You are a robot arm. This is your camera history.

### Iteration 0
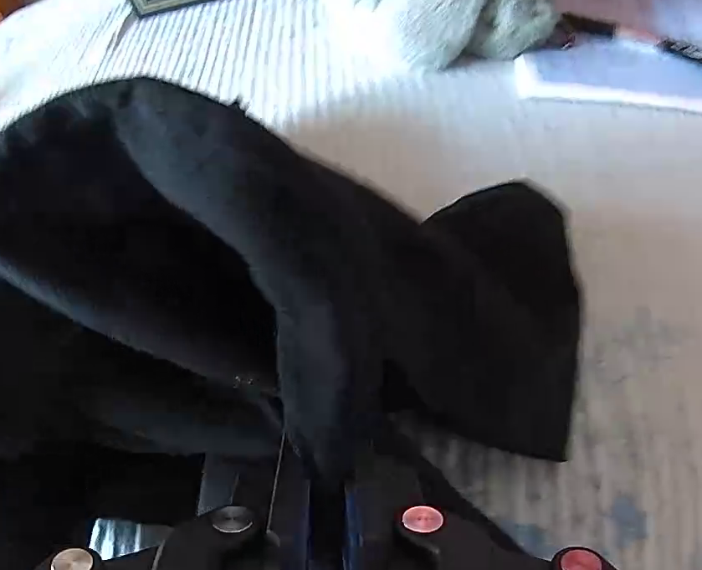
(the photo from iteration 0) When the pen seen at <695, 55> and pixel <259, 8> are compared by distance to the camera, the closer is the pen seen at <695, 55>.

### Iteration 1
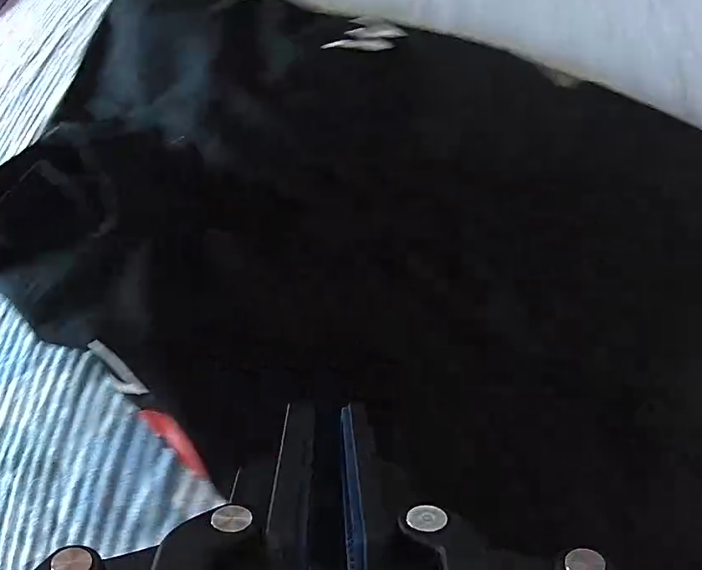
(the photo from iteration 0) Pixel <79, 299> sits 11.1 cm from the camera.

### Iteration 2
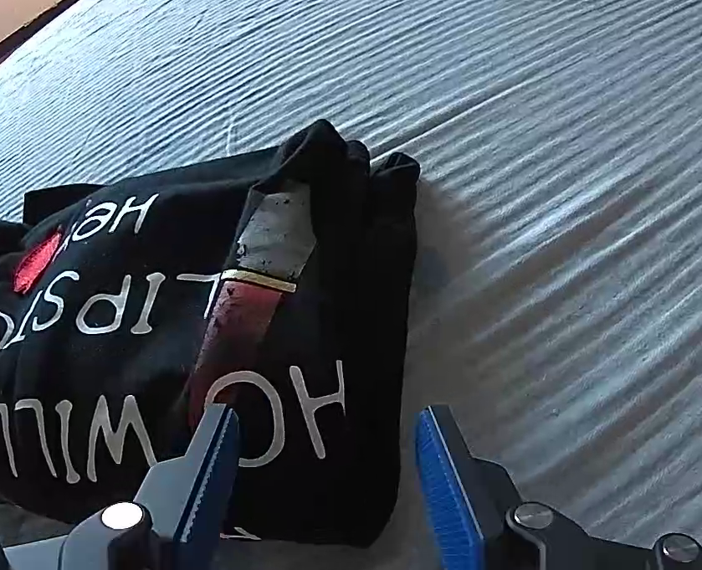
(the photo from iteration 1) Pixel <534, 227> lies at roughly 16.1 cm from the camera.

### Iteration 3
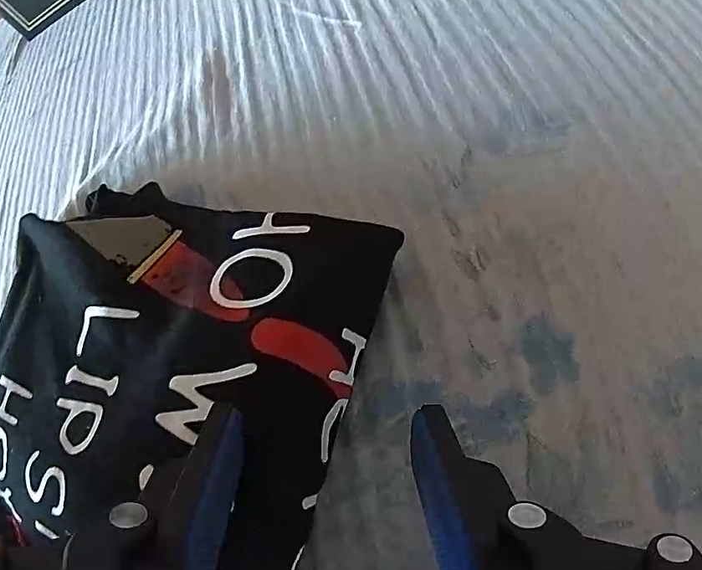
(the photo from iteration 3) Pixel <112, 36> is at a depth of 31.0 cm.
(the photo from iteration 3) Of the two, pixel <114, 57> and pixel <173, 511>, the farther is pixel <114, 57>.
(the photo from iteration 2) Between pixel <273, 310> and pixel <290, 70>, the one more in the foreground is pixel <273, 310>.
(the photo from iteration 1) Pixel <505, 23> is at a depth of 20.7 cm.
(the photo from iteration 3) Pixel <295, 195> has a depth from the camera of 19.2 cm.
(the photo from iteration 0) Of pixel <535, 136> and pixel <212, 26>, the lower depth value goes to pixel <535, 136>.
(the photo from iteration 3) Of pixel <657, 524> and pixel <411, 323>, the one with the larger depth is pixel <411, 323>.
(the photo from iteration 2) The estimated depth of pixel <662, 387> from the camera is 14.2 cm.
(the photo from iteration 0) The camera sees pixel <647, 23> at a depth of 28.4 cm.
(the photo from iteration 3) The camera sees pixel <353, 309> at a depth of 14.8 cm.
